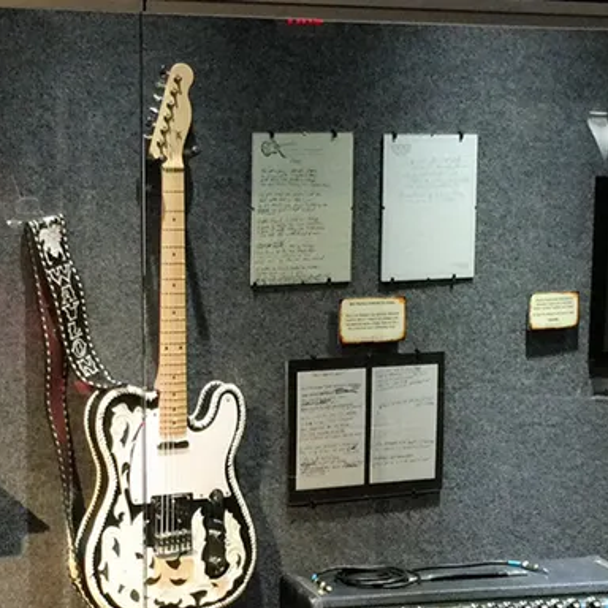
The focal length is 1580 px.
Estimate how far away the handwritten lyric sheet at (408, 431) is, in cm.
252.5
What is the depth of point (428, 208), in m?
2.484
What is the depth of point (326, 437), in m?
2.482
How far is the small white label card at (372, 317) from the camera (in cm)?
247.9
